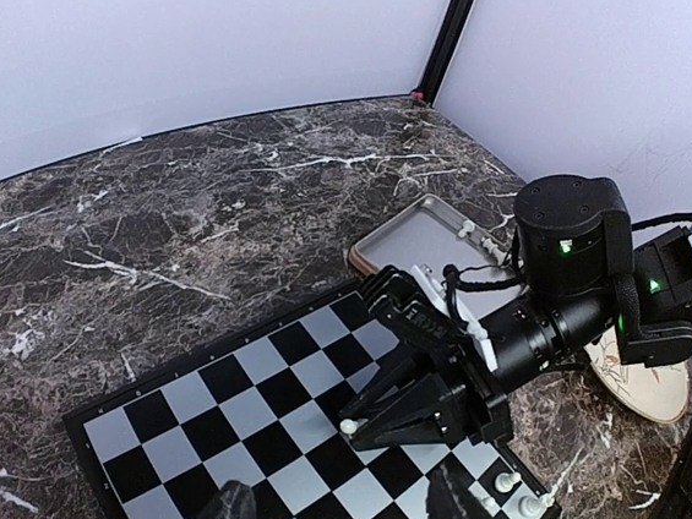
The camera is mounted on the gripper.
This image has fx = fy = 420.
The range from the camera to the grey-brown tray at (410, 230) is 48 centimetres.
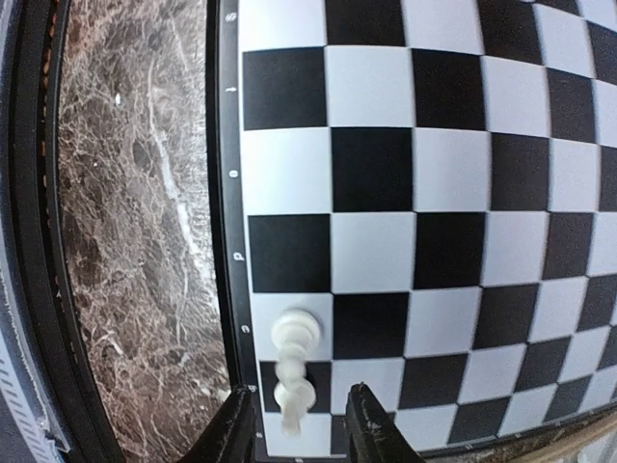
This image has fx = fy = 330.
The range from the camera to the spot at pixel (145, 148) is 14 centimetres.
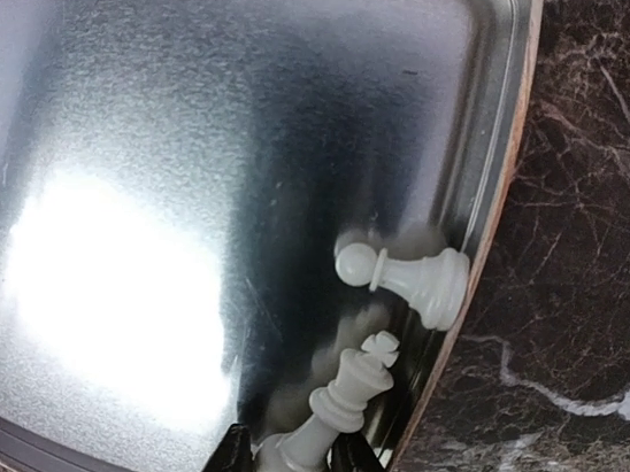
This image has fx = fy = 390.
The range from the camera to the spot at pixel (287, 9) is 7 centimetres.
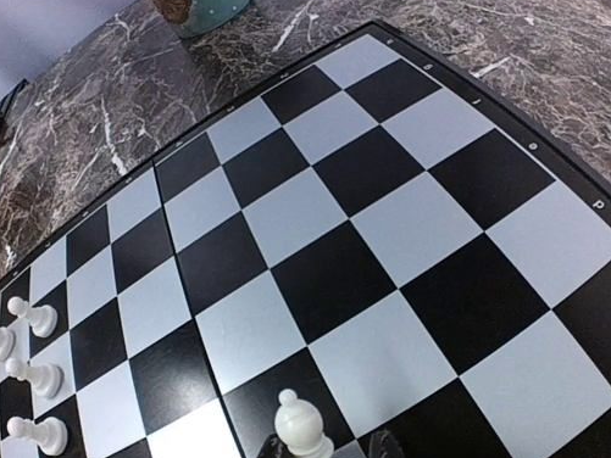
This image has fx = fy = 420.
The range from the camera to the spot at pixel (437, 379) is 10 centimetres.
